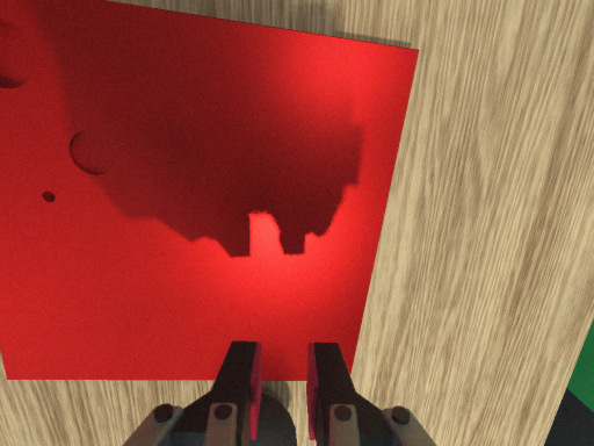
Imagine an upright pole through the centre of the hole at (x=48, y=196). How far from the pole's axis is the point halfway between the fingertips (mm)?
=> 120
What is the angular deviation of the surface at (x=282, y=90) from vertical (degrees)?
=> 90
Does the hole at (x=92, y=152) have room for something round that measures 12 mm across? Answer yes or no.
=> yes
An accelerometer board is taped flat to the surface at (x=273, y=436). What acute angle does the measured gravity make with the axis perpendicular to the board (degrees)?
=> 63
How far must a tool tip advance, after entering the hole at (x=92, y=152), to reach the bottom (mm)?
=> 3
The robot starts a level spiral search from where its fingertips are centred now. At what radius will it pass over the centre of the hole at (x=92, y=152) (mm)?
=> 110
